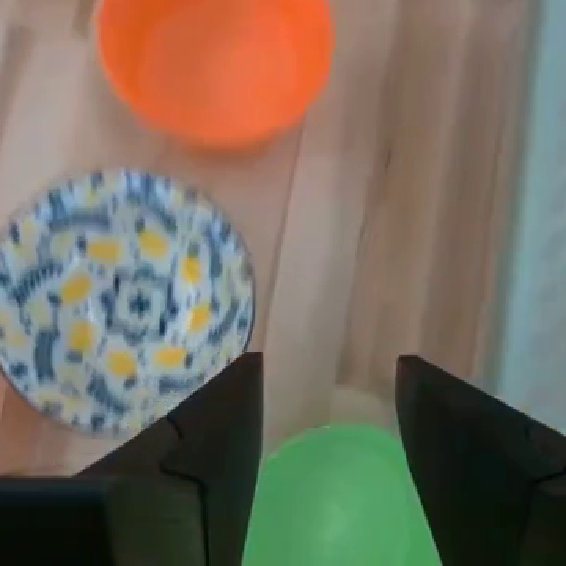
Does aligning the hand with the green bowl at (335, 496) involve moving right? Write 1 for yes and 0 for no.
1
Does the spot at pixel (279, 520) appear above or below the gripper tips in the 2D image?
below
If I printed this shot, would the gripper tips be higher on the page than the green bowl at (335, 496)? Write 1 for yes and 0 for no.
1
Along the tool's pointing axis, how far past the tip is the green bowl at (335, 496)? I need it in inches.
5.0 in
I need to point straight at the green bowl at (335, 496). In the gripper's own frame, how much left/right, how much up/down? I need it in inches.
0.7 in right / 6.0 in down
